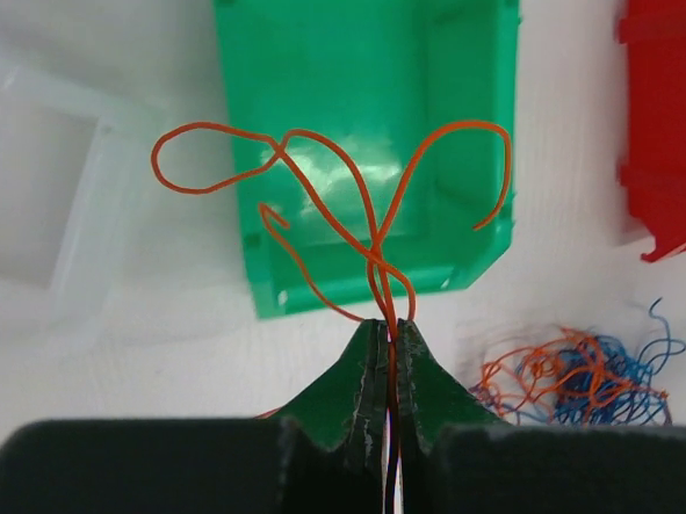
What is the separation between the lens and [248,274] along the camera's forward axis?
21.0 cm

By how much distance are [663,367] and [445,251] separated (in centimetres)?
24.8

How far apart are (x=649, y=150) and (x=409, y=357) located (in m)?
0.270

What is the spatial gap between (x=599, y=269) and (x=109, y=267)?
0.308 metres

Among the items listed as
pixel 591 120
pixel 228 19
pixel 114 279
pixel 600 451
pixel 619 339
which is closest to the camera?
pixel 600 451

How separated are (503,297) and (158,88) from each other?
0.773 feet

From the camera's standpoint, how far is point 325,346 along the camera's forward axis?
0.313m

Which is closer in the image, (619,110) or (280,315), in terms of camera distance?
(280,315)

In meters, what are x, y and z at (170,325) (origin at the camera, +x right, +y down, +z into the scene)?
(-0.095, 0.038, 0.290)

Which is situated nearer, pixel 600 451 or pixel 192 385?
pixel 600 451

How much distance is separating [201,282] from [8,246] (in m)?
0.090

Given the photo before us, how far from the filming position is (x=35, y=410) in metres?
0.290

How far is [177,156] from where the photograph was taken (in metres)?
0.265

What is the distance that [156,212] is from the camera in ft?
0.891

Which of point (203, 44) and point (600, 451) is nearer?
point (600, 451)

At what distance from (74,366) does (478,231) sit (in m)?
0.228

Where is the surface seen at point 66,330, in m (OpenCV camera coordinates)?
(-0.144, 0.039, 0.280)

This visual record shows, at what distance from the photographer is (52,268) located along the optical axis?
0.884 ft

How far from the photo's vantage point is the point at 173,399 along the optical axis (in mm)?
304

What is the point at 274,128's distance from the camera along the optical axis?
0.267 metres

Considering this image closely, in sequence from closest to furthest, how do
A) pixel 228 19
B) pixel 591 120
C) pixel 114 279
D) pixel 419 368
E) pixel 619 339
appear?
pixel 419 368, pixel 228 19, pixel 114 279, pixel 591 120, pixel 619 339

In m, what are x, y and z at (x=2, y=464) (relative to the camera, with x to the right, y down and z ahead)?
(-0.022, 0.014, 0.035)

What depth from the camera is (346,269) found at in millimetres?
269
